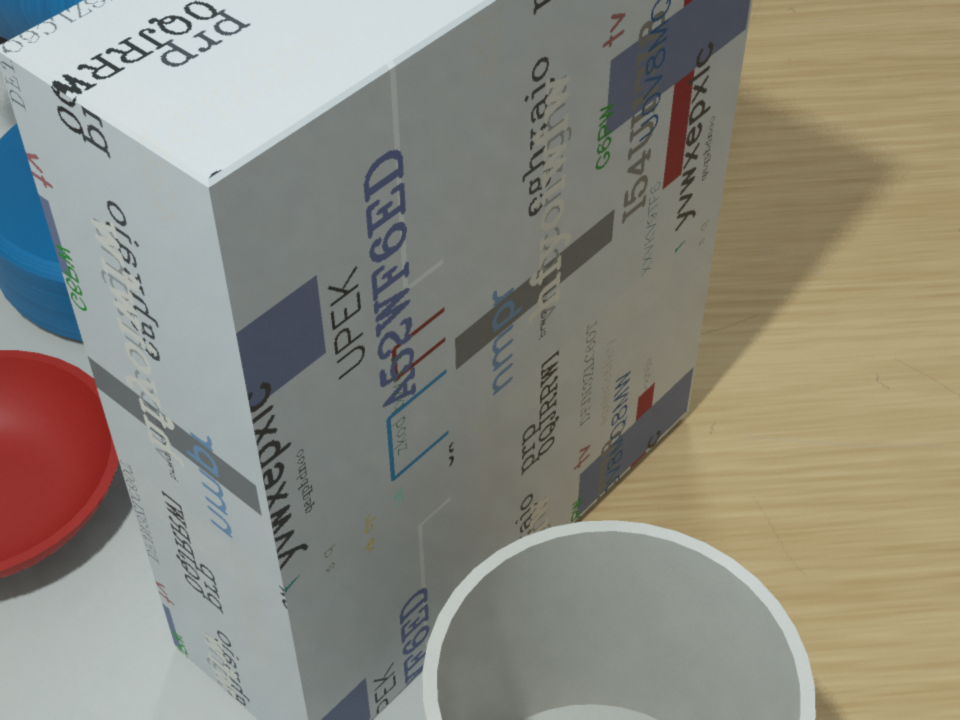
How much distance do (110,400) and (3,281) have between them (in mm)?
181

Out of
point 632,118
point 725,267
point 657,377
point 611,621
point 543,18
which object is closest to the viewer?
point 543,18

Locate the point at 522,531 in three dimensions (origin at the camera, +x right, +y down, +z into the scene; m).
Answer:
(0.012, 0.048, 0.403)

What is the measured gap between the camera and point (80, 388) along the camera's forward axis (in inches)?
17.43

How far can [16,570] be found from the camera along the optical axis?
40.0 cm

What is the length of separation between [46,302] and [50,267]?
0.051 ft

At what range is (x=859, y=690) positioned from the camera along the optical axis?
396 mm

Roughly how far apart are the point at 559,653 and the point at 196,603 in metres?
0.093

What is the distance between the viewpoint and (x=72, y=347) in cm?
48.1

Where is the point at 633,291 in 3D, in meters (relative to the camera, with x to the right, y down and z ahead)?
(0.040, -0.018, 0.379)

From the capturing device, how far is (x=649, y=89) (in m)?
0.330

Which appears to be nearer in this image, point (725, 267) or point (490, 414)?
point (490, 414)

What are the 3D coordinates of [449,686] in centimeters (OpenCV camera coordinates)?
(-0.7, 7.4, 32.8)

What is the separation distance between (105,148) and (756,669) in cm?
18.6

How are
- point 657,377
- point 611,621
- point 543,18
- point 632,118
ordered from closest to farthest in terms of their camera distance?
1. point 543,18
2. point 632,118
3. point 611,621
4. point 657,377

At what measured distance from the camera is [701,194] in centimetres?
38.2

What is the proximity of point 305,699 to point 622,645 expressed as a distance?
80 millimetres

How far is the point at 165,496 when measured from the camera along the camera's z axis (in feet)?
1.093

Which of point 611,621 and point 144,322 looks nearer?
point 144,322

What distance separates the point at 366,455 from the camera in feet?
1.027

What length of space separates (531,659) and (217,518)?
9.3cm

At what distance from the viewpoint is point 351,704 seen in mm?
372
